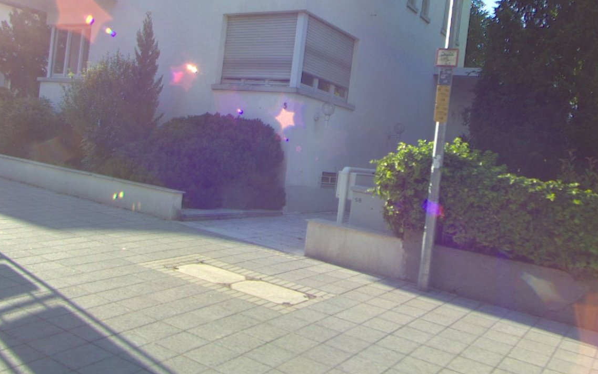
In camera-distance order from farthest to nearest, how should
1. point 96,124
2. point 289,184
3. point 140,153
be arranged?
point 96,124 > point 289,184 > point 140,153

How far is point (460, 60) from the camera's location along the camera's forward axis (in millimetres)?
5641

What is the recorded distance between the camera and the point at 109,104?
40.4ft

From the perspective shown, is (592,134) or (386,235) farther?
(592,134)

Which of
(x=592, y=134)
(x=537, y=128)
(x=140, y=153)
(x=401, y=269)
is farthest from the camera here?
(x=140, y=153)

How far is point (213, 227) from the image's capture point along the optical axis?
870cm

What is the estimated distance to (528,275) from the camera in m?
5.46

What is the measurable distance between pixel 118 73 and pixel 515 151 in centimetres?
915

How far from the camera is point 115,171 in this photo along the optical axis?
10081mm

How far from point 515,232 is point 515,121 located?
463 cm

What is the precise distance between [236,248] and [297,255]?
2.74 ft

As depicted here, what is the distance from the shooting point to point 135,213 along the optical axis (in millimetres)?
9158

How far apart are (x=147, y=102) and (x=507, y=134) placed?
788 centimetres

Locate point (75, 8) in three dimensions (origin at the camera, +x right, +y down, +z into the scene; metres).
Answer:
(-6.65, -5.12, 15.89)

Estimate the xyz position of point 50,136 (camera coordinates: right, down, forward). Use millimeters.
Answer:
(-6300, -1243, 13673)

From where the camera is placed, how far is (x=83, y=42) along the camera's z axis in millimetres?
15947

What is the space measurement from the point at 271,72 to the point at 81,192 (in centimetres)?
457

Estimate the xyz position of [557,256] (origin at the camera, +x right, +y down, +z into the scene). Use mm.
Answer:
(2704, 699, 5289)

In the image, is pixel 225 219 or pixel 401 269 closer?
pixel 401 269

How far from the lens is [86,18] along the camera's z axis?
15.6 meters

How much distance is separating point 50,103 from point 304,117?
8.79 m

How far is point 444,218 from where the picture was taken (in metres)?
5.96

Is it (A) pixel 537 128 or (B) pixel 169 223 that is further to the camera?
(A) pixel 537 128
